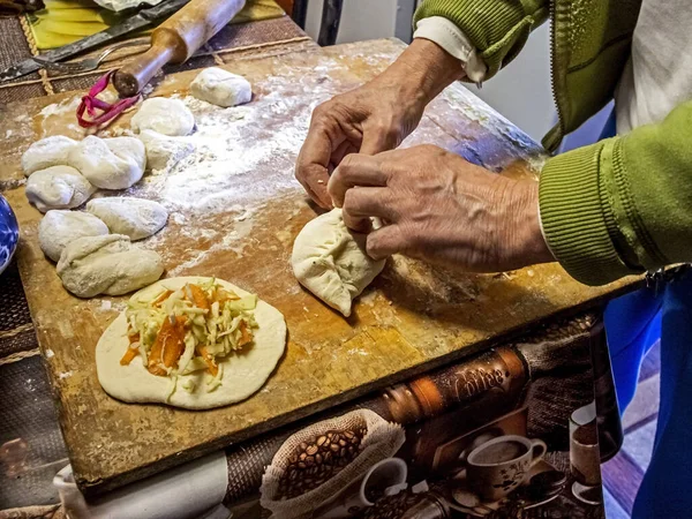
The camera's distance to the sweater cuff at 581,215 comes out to 0.705 m.
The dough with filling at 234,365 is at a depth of 0.749 m.
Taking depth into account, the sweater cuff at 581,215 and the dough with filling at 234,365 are 0.285 m apart.
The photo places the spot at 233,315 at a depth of 0.762 m.
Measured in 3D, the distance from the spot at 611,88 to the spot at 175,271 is 0.441 m.
